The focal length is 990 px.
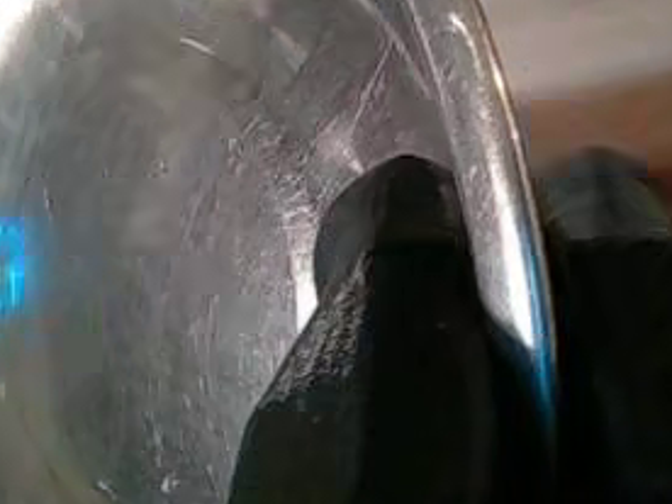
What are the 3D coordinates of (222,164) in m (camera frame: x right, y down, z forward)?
(-0.016, -0.012, 0.139)

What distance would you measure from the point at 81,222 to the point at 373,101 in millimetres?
66

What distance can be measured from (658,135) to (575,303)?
29.1cm

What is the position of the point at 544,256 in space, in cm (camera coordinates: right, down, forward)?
(1.5, 0.0, 7.0)

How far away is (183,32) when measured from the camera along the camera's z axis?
0.143m

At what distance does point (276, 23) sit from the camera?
129 mm

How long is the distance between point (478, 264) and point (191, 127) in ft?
0.263

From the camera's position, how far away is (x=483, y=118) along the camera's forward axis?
70 mm

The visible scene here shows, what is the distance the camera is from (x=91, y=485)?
163 mm

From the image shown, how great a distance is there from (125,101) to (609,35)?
0.261 metres

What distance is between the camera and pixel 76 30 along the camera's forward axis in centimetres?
15.9

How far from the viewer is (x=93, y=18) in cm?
15.6

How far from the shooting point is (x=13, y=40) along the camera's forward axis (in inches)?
6.61

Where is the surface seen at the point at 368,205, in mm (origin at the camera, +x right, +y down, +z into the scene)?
(3, -4, 82)

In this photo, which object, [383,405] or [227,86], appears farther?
[227,86]

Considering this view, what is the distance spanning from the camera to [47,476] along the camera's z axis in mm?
171

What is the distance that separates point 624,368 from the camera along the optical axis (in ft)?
0.211
